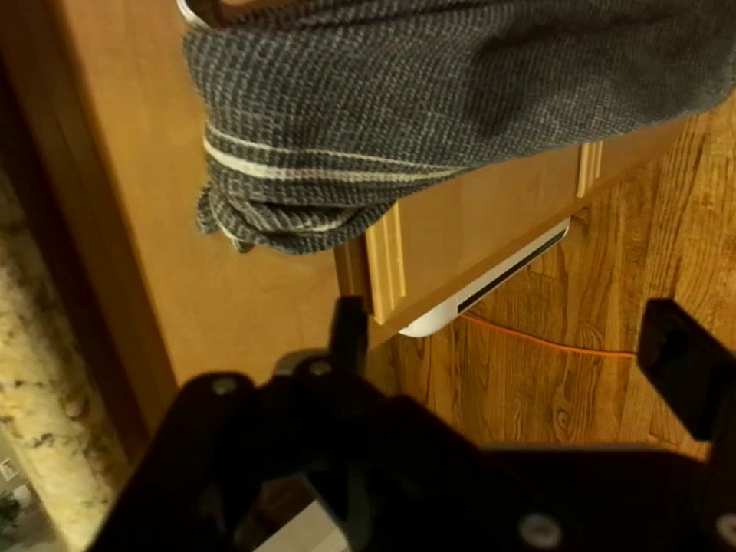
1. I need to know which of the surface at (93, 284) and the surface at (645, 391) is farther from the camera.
the surface at (645, 391)
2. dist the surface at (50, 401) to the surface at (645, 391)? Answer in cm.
115 cm
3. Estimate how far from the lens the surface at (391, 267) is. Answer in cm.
38 cm
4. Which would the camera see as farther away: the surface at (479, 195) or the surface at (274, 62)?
the surface at (479, 195)
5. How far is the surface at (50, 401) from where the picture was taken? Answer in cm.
22 cm
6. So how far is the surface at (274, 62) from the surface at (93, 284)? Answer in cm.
12 cm
